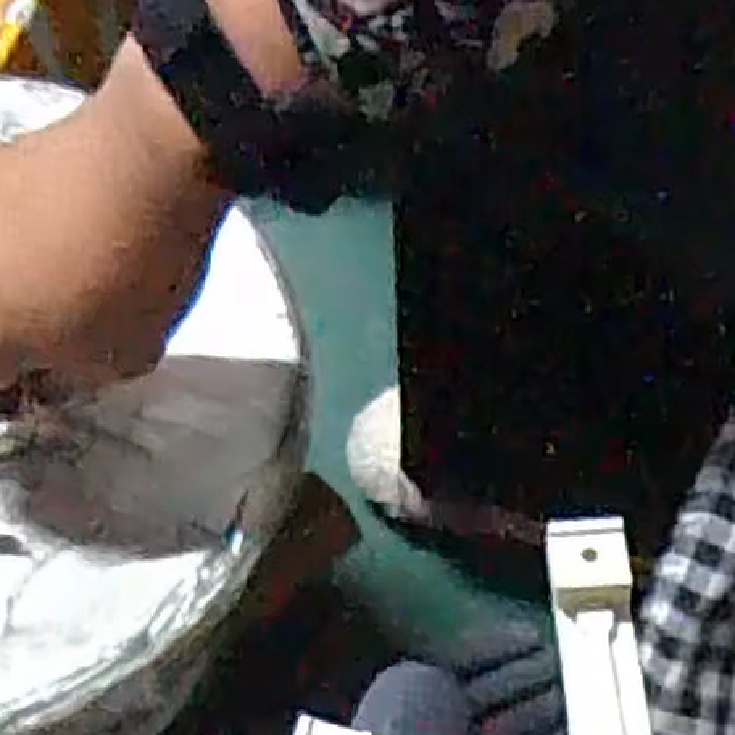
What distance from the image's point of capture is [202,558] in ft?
1.254

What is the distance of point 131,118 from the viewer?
0.318m

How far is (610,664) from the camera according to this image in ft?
0.717

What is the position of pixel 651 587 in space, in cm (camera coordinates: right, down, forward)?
(9.1, 7.1, 39.8)

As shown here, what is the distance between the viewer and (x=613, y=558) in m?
0.221

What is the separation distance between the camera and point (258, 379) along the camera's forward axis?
421mm

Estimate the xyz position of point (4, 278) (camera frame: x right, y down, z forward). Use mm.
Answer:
(-102, -25, 333)

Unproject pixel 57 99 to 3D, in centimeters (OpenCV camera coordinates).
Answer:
(-12.3, -10.6, 47.2)

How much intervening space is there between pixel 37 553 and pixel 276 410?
0.094 m

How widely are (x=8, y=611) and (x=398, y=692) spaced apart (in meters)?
0.201

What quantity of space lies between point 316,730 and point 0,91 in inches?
13.37

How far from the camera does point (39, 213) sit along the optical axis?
0.333 metres

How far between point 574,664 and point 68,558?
8.59 inches

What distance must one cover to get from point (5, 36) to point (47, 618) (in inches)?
14.13

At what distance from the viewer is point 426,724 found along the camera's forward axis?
0.722 ft

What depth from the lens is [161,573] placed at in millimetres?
382

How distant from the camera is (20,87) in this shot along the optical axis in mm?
469
